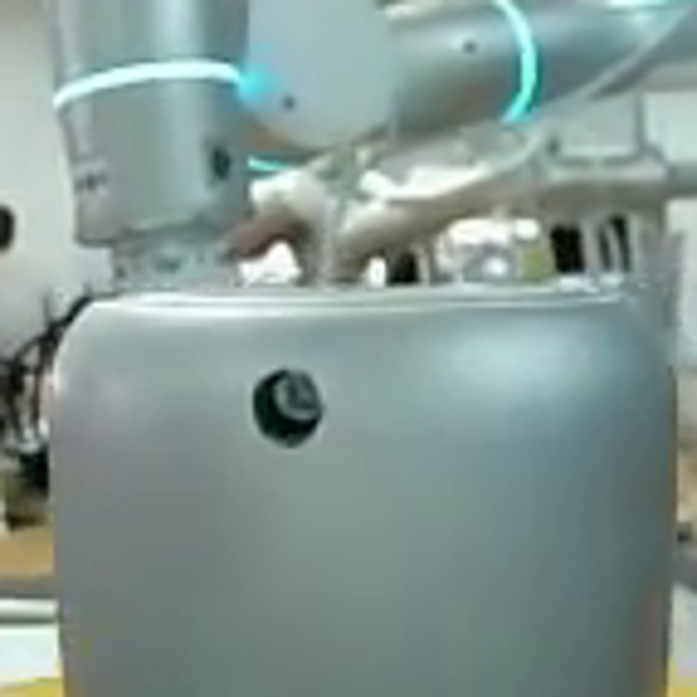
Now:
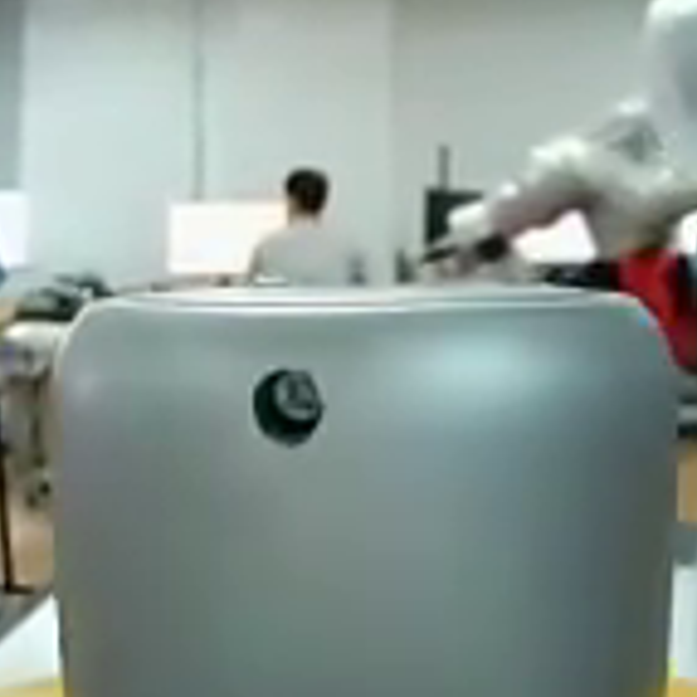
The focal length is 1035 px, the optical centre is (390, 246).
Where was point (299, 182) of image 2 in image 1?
out of view
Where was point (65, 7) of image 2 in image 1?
out of view
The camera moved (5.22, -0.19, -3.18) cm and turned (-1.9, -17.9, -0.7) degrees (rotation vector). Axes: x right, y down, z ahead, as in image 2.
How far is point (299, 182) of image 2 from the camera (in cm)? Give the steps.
Same point in image 1: out of view, so can't triangulate
Depth ≈ 434.7 cm
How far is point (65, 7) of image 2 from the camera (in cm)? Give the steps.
Same point in image 1: out of view, so can't triangulate
Depth ≈ 494.4 cm
